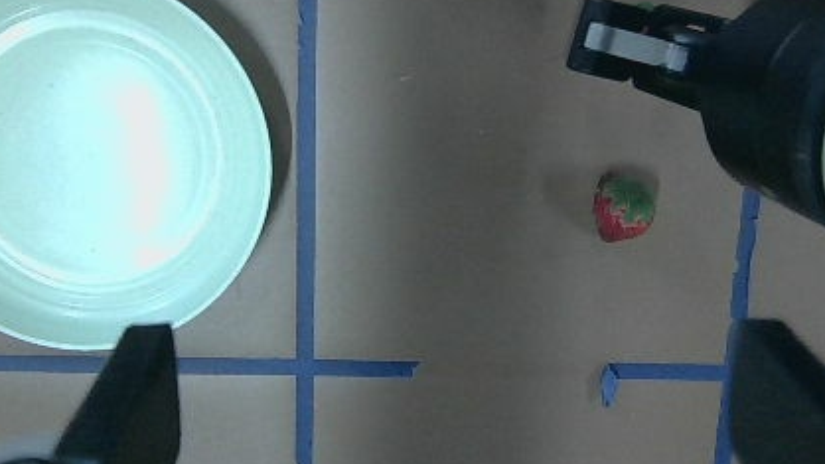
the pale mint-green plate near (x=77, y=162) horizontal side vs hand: left
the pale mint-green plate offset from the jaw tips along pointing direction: 0.321 m
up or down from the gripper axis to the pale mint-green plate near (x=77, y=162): down
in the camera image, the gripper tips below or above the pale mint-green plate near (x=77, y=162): below
